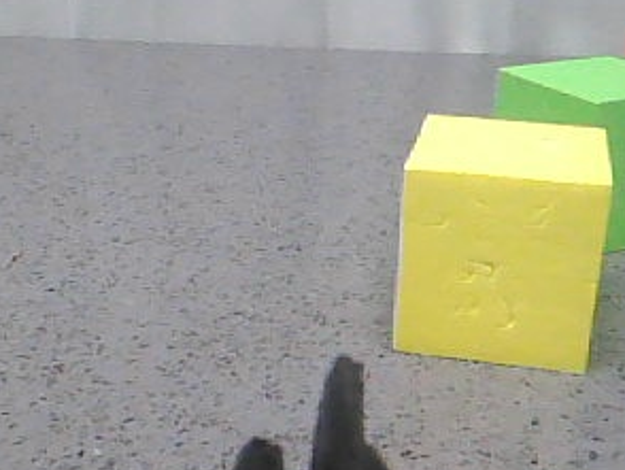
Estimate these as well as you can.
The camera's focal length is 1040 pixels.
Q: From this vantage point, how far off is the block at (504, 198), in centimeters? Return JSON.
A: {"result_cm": 30.3}
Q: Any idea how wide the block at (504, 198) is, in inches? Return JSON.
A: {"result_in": 2.3}
